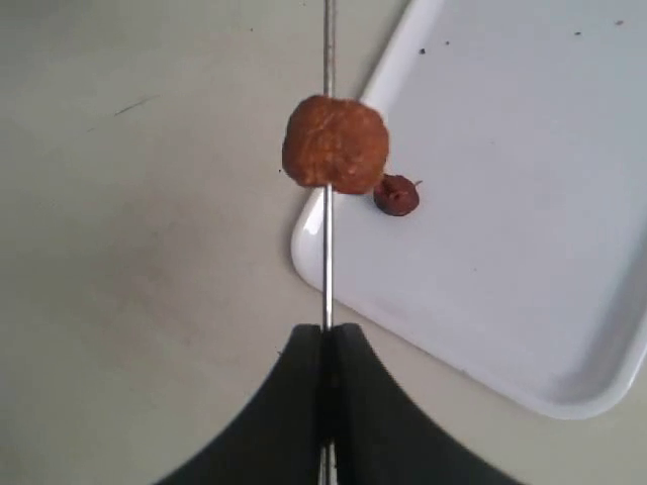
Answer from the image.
### Checking: how far is the spot at pixel x=183, y=422 from the spot at pixel x=421, y=378, in millimetres? Leave out the unit.
167

### Give the 3D distance separating the spot at pixel x=554, y=248 and the spot at pixel x=91, y=137. Give it in millimetres. Leave out the unit.
427

### I'd like the distance from the camera to the spot at pixel x=108, y=311. Give it in millimetres. Leave out the unit.
401

### So how far is the spot at pixel x=338, y=293 from the spot at pixel x=524, y=228, in millimetres? Leave out the unit.
110

